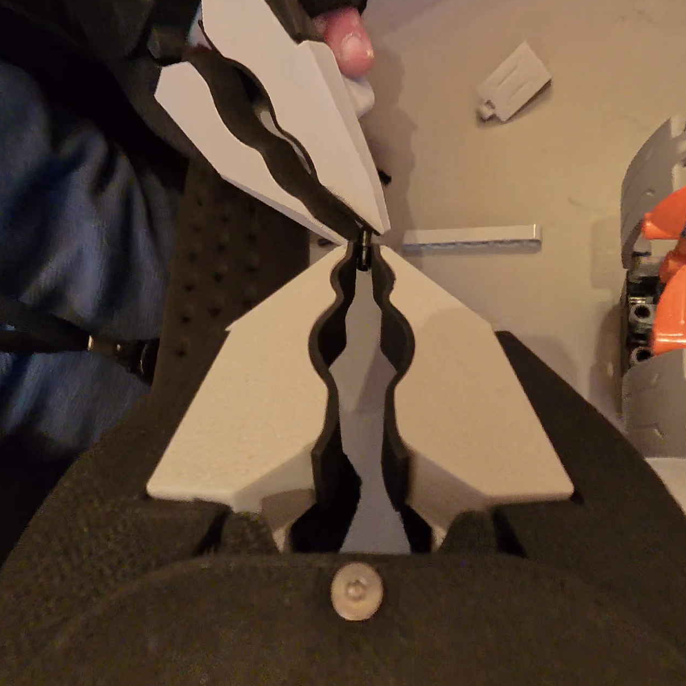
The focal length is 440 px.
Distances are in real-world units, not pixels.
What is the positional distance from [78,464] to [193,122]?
13.6 centimetres

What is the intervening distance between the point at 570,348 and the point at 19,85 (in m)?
0.34

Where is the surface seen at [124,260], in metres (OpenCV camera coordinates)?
(-0.140, -0.056, 0.285)

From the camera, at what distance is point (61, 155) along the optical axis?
26.7 cm

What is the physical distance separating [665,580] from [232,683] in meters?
0.05

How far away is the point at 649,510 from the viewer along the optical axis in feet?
0.21

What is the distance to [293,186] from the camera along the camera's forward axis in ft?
0.50

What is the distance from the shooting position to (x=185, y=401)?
0.08m

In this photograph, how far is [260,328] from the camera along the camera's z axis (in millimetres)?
96

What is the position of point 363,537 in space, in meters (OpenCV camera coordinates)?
(0.010, 0.083, 0.207)

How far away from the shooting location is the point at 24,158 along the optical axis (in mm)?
247

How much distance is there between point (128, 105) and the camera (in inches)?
12.44

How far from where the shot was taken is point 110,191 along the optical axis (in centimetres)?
28.7

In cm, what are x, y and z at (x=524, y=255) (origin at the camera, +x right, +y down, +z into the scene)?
(9.0, -4.5, 20.7)

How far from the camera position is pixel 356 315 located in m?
0.24
